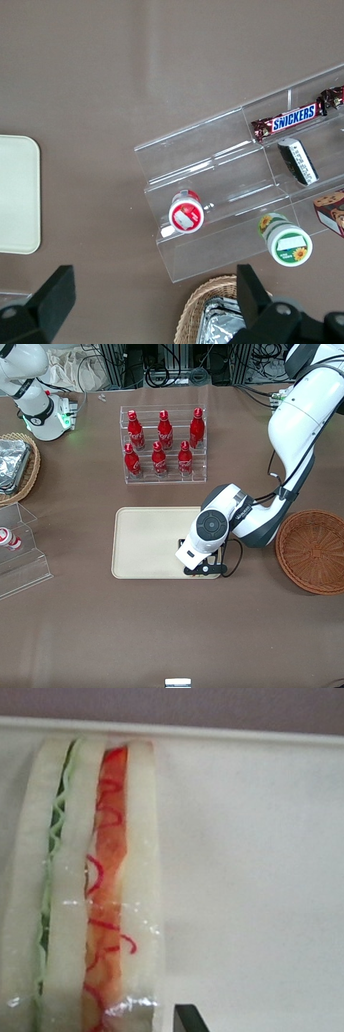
Question: How far away from the viewer does the sandwich at (80, 936) sit, in cm? Spell it out.
Answer: Thirteen centimetres

Question: I want to know how far the surface at (106, 970) is from the camera. (Unit: cm) Spell it out.
Answer: Thirteen centimetres

Question: Which one is farther, camera-wise: the surface at (280, 1019) or the surface at (172, 863)?
Answer: The surface at (280, 1019)

Question: What's the depth to the surface at (124, 840), in cm? Spell it out.
Answer: Fifteen centimetres

Question: How far away does the surface at (300, 712) sit from the point where this was shot, in cm? Spell it out.
Answer: Twenty-one centimetres

Question: From where the camera stands, is the surface at (170, 948) or the surface at (147, 739) closer?
Answer: The surface at (147, 739)

